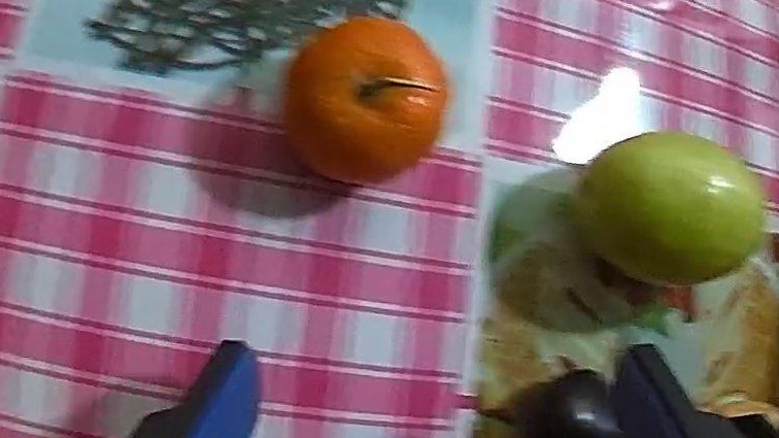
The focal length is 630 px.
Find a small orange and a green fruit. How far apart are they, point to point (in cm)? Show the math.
Small orange: pixel (368, 91), depth ≈ 12.6 cm
Green fruit: pixel (671, 206), depth ≈ 13.8 cm
Offset in the image plane ≈ 7.2 cm
Depth offset = 13.8 - 12.6 = 1.2 cm
Straight-line distance = sqrt(offset in the image plane^2 + depth offset^2) = sqrt(7.2^2 + 1.2^2) = 7.3 cm
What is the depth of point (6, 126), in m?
0.126
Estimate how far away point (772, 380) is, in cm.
18.1
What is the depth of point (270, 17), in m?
0.152
